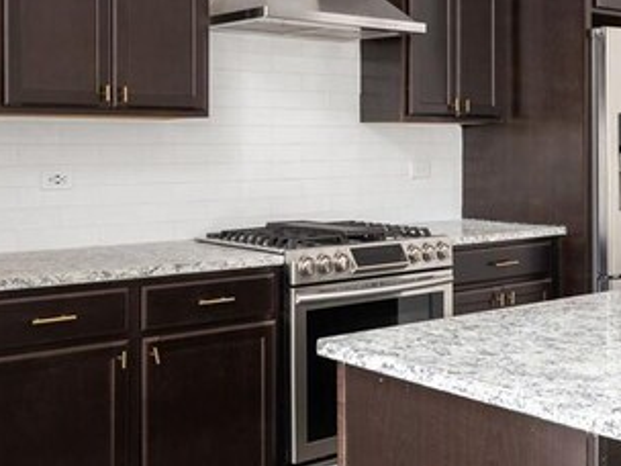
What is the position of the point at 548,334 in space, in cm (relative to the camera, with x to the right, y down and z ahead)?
(50, 21, 209)

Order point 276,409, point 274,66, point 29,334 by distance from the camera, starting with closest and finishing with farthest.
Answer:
point 29,334, point 276,409, point 274,66

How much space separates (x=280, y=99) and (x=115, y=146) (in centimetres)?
82

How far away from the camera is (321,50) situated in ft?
15.0

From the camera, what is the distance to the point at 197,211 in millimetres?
4240

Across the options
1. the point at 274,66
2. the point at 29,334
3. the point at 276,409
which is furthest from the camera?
the point at 274,66

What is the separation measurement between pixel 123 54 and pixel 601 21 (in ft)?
7.57

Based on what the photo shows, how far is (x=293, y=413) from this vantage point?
3.73 m

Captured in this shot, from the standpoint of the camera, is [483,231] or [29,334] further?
[483,231]

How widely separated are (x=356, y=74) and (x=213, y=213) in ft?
3.29

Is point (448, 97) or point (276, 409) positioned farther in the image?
point (448, 97)

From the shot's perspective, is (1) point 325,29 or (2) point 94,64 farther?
(1) point 325,29

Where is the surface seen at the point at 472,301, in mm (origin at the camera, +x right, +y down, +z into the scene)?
(698, 293, 4314)

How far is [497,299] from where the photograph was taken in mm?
4418

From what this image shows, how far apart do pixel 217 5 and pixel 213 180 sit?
2.48 ft

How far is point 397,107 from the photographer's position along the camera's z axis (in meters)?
4.55

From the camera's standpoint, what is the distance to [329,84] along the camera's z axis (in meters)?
4.62

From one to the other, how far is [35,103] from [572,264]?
97.8 inches

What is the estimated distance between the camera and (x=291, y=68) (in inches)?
176

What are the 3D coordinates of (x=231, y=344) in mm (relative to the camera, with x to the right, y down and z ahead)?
(-271, 387, 3578)

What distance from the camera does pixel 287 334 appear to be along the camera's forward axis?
3.70 meters

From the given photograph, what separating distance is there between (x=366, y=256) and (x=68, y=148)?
1.20 metres

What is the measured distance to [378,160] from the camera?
15.9 feet
